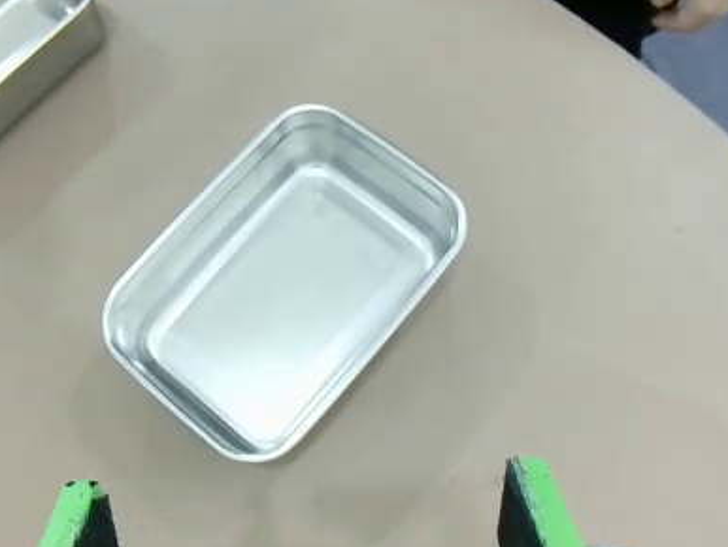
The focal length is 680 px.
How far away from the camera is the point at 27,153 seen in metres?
0.43

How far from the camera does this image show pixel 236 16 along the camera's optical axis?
47.3 cm

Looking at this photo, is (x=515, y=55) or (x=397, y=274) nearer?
(x=397, y=274)

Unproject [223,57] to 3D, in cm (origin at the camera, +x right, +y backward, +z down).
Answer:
(-9.6, -46.0, -15.3)

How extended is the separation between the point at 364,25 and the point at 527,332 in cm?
24.3

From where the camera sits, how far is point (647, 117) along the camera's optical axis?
1.486ft

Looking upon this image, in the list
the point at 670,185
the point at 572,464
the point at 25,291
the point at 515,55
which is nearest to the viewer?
the point at 572,464

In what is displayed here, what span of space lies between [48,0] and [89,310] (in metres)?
0.27

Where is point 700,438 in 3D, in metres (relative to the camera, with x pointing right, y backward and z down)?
(0.210, -0.381, 0.097)

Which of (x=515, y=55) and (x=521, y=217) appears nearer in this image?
(x=521, y=217)

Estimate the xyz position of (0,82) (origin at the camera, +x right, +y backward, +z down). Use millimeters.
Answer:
(-236, -399, -132)

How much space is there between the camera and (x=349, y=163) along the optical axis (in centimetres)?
41.3

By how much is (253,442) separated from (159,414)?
5.8 cm

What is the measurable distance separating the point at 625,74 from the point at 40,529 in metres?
0.49

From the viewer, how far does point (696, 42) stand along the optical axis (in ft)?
5.30

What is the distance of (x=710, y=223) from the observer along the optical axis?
16.85 inches

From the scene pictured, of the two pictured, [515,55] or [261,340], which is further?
[515,55]

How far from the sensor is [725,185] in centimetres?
43.8

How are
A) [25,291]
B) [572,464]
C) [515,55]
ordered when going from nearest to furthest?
[572,464]
[25,291]
[515,55]

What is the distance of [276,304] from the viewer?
0.40m

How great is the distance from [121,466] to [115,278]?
116 mm

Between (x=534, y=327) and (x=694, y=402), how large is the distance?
0.12 meters

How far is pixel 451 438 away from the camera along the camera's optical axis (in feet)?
1.24
